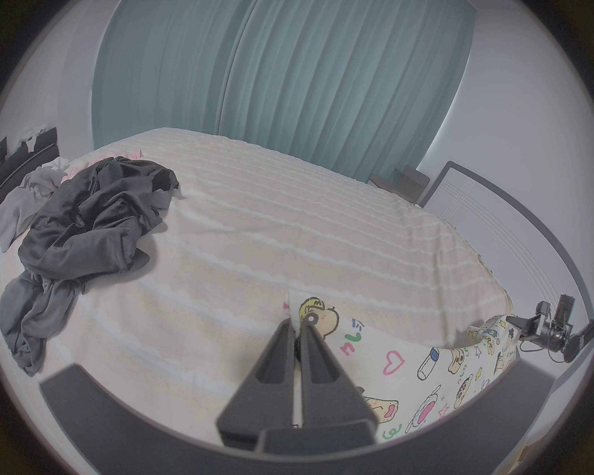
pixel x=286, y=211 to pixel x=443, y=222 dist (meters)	0.725
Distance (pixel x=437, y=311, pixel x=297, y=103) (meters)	1.340
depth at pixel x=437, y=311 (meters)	0.280
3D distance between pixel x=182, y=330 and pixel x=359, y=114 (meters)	1.457
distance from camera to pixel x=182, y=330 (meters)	0.141
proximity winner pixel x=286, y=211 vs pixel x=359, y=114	pixel x=286, y=211
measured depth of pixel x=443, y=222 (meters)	0.578
